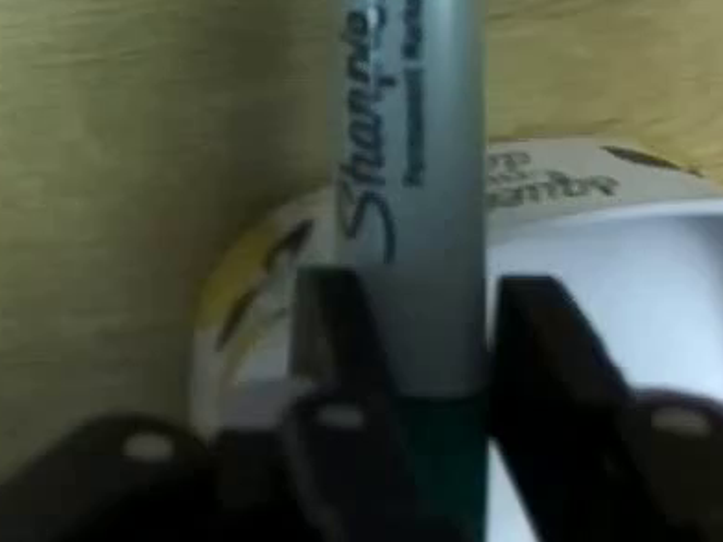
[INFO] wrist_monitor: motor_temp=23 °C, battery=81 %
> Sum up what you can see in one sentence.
My gripper's dark fingers are around a grey Sharpie permanent marker with a dark green end, above a white container with printed writing on a wooden surface.
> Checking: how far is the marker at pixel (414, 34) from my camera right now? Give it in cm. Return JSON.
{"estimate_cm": 16.6}
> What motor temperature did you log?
23 °C
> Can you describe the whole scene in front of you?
A grey Sharpie marker with a dark green end is upright in the view between my dark gripper fingers. Behind it is a white container with yellow and dark markings and some writing on its rim, resting on a light wooden surface. The picture is rather blurry.
